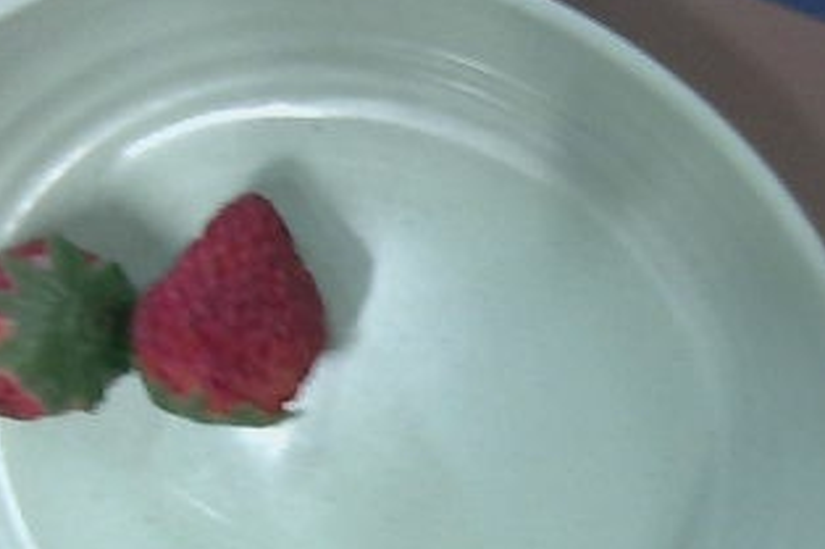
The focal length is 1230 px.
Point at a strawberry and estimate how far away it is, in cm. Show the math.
Pixel: (229, 329)
Edges: (166, 408), (301, 258)
Size in pixels = √((301 - 166)² + (408 - 258)²) = 202 px
Real size ≈ 3.3 cm
Distance from the camera = focal length · real size / size in pixels = 1230 · 3.3 / 202 = 20.1 cm
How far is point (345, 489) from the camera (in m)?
0.234
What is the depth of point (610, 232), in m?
0.199
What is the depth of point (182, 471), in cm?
23.7
